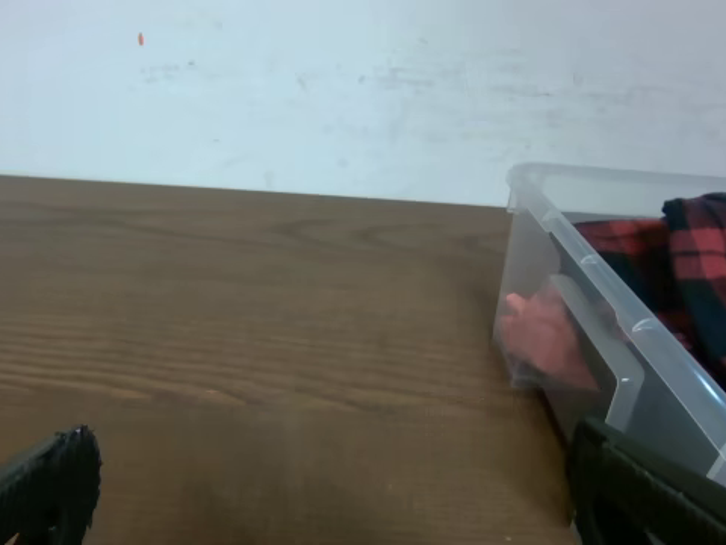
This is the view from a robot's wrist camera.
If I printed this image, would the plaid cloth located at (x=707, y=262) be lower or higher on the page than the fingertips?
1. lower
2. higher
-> 2.
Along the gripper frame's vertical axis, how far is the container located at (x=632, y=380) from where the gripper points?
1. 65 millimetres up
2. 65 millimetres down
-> 2.
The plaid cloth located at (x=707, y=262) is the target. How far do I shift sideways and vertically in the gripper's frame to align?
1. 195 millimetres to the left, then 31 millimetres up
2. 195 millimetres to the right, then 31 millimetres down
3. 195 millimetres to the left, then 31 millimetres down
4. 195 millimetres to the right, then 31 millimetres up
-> 2.
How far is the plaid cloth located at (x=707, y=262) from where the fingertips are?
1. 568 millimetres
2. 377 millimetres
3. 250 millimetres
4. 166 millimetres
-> 3.
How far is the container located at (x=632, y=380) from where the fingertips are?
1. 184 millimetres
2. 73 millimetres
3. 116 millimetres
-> 1.
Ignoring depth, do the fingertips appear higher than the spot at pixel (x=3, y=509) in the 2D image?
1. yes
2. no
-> 1.
